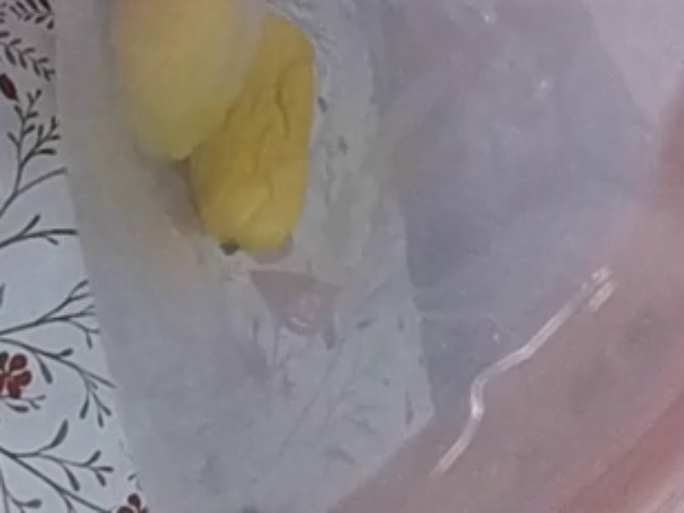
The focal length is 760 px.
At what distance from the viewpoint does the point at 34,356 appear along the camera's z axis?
23.3 cm

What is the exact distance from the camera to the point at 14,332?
8.92 inches

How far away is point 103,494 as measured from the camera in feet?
0.821

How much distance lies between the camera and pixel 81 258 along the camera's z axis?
256 millimetres

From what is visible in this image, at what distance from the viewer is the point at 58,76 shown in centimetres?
25.3

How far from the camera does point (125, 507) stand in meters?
0.258

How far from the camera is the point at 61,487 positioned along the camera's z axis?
0.235 m

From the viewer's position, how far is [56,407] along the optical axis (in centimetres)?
23.8
